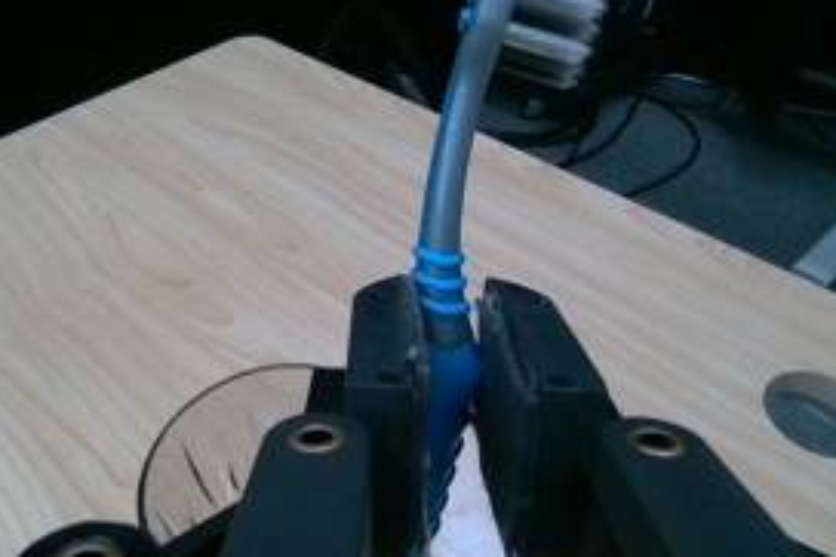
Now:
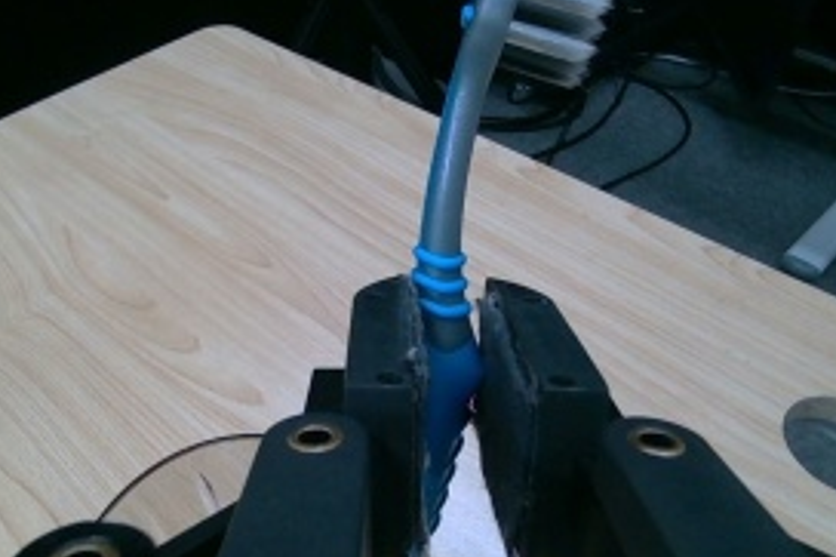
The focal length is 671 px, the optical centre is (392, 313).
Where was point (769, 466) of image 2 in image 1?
[749, 430]
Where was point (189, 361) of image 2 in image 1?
[222, 332]
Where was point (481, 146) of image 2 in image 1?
[490, 146]
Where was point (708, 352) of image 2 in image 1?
[697, 331]
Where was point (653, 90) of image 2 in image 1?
[663, 108]
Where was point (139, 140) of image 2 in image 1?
[176, 137]
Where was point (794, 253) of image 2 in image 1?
[800, 268]
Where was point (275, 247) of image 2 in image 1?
[301, 234]
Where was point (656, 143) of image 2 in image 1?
[665, 159]
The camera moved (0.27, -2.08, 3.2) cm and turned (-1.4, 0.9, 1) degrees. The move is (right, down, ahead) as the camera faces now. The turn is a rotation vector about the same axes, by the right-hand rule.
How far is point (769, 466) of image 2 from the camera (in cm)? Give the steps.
In image 1: (749, 430)
Lens distortion: small
With the camera's turn undone = (749, 430) rotated by (1.4, -0.9, -1) degrees = (736, 406)
Parallax in y = 406 − 466 = -60 px
Pixels from centre = 406 − 313 = 93 px
Depth = (focal length × move down − pixels from centre × move ahead) / parallax = (671 × (-2.08) − 93 × 3.2) / (-60) = (-1395.68 − 297.6) / (-60) = -1693.28 / (-60) = 28.2 cm
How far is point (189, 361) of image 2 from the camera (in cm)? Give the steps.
In image 1: (222, 332)
Lens distortion: small
With the camera's turn undone = (222, 332) rotated by (1.4, -0.9, -1) degrees = (211, 319)
Parallax in y = 319 − 361 = -42 px
Pixels from centre = 319 − 313 = 6 px
Depth = (focal length × move down − pixels from centre × move ahead) / parallax = (671 × (-2.08) − 6 × 3.2) / (-42) = (-1395.68 − 19.2) / (-42) = -1414.88 / (-42) = 33.7 cm
